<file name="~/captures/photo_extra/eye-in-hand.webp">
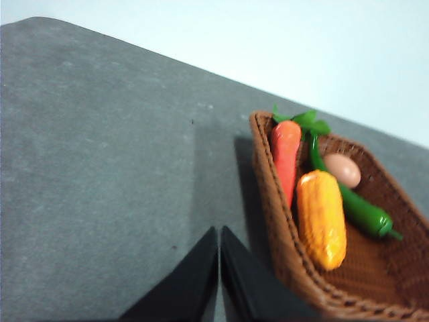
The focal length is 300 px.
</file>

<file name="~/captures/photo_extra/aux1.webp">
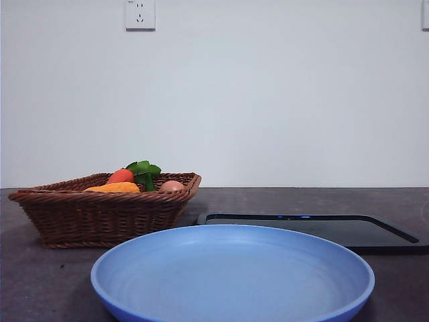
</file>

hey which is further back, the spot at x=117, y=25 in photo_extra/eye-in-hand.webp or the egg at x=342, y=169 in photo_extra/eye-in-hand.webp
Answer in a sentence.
Of the spot at x=117, y=25 in photo_extra/eye-in-hand.webp and the egg at x=342, y=169 in photo_extra/eye-in-hand.webp, the more remote from the camera is the spot at x=117, y=25 in photo_extra/eye-in-hand.webp.
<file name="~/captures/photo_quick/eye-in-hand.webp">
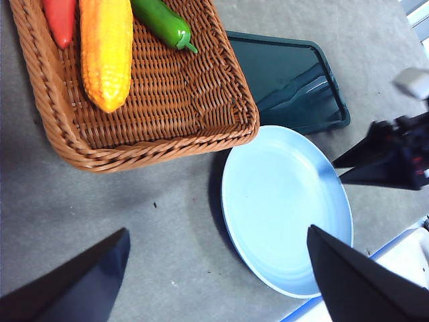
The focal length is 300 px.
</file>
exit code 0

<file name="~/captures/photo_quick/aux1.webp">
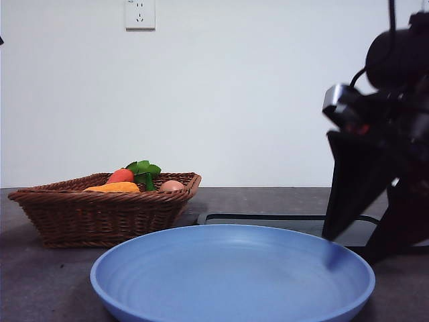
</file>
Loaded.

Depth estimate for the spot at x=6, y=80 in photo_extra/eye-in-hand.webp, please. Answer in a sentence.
Seen from the camera, the spot at x=6, y=80 in photo_extra/eye-in-hand.webp lies at a depth of 38.5 cm.
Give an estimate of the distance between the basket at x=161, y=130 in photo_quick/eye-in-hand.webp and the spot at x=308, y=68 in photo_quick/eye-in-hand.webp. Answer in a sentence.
In the real scene, the basket at x=161, y=130 in photo_quick/eye-in-hand.webp and the spot at x=308, y=68 in photo_quick/eye-in-hand.webp are separated by 31.7 cm, point to point.
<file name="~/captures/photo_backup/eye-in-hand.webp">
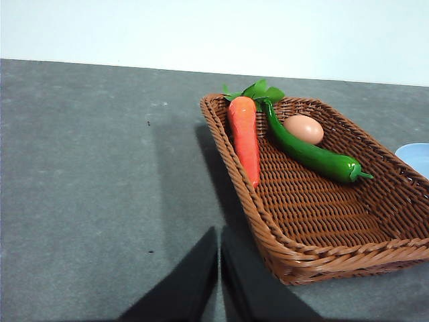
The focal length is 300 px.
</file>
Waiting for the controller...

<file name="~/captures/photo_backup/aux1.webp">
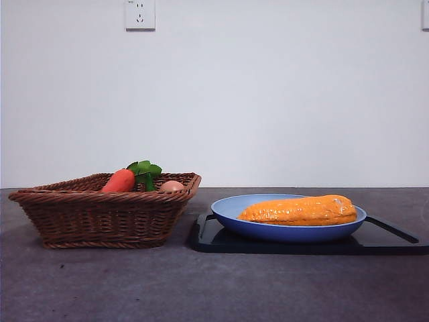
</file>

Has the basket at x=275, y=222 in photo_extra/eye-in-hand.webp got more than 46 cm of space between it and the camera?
no
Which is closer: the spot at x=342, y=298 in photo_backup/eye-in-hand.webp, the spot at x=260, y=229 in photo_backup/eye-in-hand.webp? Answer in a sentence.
Of the spot at x=342, y=298 in photo_backup/eye-in-hand.webp and the spot at x=260, y=229 in photo_backup/eye-in-hand.webp, nearest the camera position is the spot at x=260, y=229 in photo_backup/eye-in-hand.webp.
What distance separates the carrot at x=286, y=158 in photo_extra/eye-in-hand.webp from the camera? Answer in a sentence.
The range from the camera to the carrot at x=286, y=158 in photo_extra/eye-in-hand.webp is 37.1 cm.
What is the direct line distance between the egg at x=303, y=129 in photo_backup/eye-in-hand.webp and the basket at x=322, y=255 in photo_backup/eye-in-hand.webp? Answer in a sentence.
distance from the egg at x=303, y=129 in photo_backup/eye-in-hand.webp to the basket at x=322, y=255 in photo_backup/eye-in-hand.webp is roughly 24.6 cm
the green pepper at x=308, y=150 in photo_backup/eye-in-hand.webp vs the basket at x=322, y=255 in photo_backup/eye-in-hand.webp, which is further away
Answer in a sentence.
Out of the green pepper at x=308, y=150 in photo_backup/eye-in-hand.webp and the basket at x=322, y=255 in photo_backup/eye-in-hand.webp, the one further from the camera is the green pepper.
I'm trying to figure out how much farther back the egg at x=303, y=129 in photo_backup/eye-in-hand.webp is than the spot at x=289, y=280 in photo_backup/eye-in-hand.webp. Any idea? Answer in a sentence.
The depth offset of the egg at x=303, y=129 in photo_backup/eye-in-hand.webp relative to the spot at x=289, y=280 in photo_backup/eye-in-hand.webp is 18.3 cm.
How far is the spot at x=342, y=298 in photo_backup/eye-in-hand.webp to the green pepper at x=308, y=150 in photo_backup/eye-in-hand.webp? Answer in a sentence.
Between the spot at x=342, y=298 in photo_backup/eye-in-hand.webp and the green pepper at x=308, y=150 in photo_backup/eye-in-hand.webp, the distance is 18.4 cm.
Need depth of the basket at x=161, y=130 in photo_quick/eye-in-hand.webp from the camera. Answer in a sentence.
The image puts the basket at x=161, y=130 in photo_quick/eye-in-hand.webp at a depth of 31.4 cm.
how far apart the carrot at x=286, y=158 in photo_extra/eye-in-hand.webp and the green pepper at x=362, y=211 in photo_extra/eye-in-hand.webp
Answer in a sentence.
The real-world distance between the carrot at x=286, y=158 in photo_extra/eye-in-hand.webp and the green pepper at x=362, y=211 in photo_extra/eye-in-hand.webp is approximately 10.7 cm.
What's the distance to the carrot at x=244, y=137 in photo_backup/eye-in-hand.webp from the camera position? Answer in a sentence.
Relative to the camera, the carrot at x=244, y=137 in photo_backup/eye-in-hand.webp sits at a depth of 36.2 cm.
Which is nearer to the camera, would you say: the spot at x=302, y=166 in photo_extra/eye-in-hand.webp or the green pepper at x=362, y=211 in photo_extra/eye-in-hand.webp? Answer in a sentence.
Looking at the spot at x=302, y=166 in photo_extra/eye-in-hand.webp and the green pepper at x=362, y=211 in photo_extra/eye-in-hand.webp, what sits nearer the lens is the green pepper at x=362, y=211 in photo_extra/eye-in-hand.webp.
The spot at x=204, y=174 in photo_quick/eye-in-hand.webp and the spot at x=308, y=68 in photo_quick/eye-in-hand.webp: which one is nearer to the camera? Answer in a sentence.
Of the spot at x=308, y=68 in photo_quick/eye-in-hand.webp and the spot at x=204, y=174 in photo_quick/eye-in-hand.webp, the one nearer the lens is the spot at x=204, y=174 in photo_quick/eye-in-hand.webp.
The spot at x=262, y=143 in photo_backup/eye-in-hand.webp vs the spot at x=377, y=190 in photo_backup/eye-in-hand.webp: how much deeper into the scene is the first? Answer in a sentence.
The additional distance from the camera to the spot at x=262, y=143 in photo_backup/eye-in-hand.webp, beyond the spot at x=377, y=190 in photo_backup/eye-in-hand.webp, is 10.1 cm.
